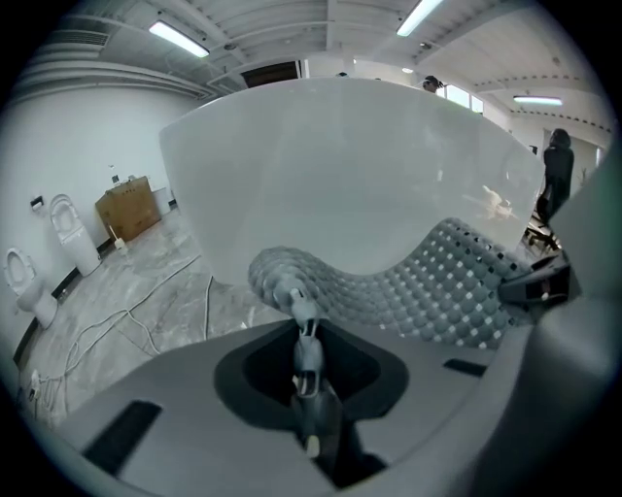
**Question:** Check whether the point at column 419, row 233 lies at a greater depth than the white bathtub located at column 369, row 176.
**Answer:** yep

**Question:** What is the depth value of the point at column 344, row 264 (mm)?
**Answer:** about 438 millimetres

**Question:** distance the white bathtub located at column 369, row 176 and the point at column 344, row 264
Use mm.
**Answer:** about 257 millimetres

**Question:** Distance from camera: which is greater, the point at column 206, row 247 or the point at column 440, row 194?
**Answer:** the point at column 206, row 247

